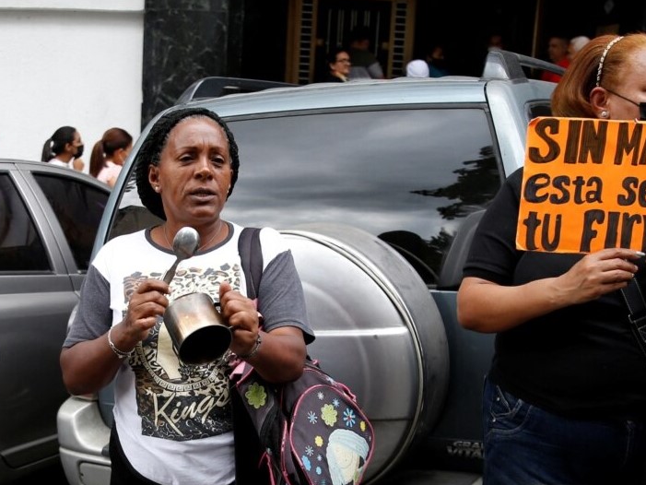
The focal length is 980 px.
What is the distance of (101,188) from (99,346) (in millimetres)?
3315

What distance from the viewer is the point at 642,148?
220 centimetres

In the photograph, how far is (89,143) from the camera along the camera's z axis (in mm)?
9972

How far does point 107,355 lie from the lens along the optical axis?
2189 mm

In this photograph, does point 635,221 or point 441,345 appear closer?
point 635,221

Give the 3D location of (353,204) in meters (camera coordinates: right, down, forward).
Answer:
(0.10, -0.13, 3.51)

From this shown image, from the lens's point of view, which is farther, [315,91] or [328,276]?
[315,91]

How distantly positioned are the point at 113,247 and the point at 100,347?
11.5 inches

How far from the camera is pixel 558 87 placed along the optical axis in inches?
97.2

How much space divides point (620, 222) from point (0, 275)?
114 inches

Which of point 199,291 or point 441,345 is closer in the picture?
point 199,291

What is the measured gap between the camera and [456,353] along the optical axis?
3.18 metres

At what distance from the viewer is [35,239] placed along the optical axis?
455 centimetres

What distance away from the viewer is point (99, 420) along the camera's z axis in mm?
3509

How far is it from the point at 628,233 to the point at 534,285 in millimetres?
222

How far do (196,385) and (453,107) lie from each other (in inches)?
63.7

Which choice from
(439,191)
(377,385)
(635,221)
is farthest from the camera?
(439,191)

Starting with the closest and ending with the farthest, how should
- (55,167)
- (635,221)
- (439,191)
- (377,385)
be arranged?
1. (635,221)
2. (377,385)
3. (439,191)
4. (55,167)

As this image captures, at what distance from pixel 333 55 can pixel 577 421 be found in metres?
8.01

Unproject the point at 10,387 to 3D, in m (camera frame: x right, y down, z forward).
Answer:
(-1.34, 0.62, 4.09)

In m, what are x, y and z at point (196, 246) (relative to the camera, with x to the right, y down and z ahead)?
(-0.29, 0.01, 2.22)

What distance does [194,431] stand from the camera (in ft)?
7.52

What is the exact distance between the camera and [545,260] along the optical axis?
2.31 metres
